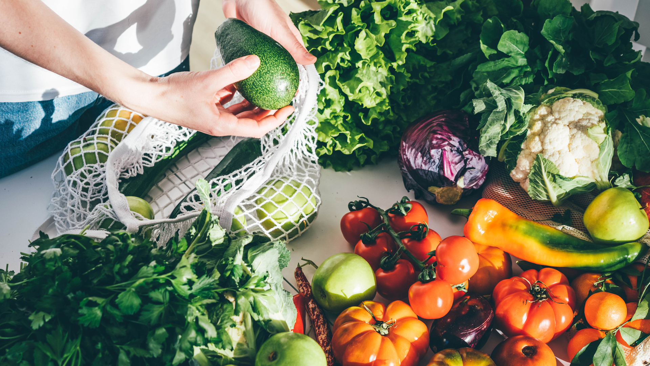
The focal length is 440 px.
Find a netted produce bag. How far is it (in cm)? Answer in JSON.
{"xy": [166, 144], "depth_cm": 59.2}
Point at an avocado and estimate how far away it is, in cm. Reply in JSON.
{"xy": [271, 65], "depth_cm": 49.6}
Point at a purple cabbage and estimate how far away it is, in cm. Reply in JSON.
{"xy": [441, 158], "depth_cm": 57.9}
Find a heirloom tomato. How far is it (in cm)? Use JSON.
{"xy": [534, 305], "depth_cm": 46.0}
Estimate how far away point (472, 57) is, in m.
0.609
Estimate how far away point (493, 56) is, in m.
0.583
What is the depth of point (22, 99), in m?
0.540
